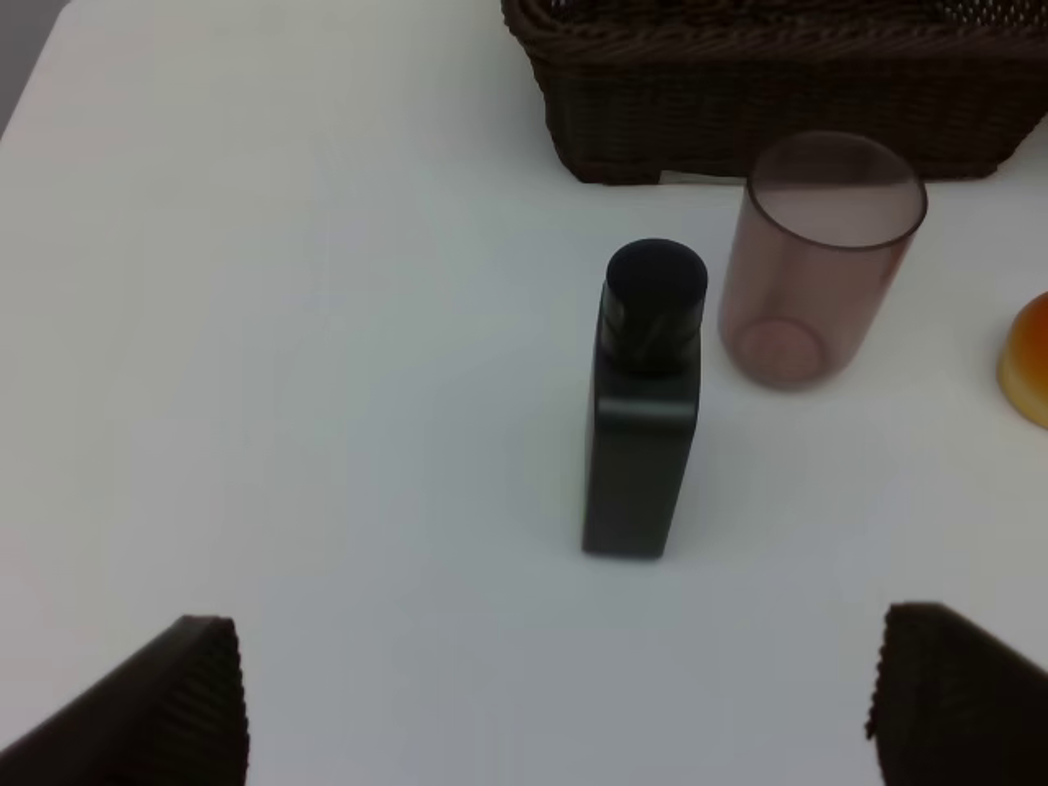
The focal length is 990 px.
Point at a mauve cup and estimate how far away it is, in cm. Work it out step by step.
Location: (814, 262)
Endpoints: (747, 376), (865, 139)
Apparent span = √((865 - 747)² + (376 - 139)²) = 265 px
Physical span ≈ 10.7 cm
Depth = focal length × physical span / apparent span = 990 × 10.7 / 265 = 40.0 cm
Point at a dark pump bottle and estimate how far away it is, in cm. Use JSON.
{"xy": [644, 408], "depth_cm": 31.3}
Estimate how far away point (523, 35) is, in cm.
43.2
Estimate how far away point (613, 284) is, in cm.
30.0
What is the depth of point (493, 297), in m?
0.465
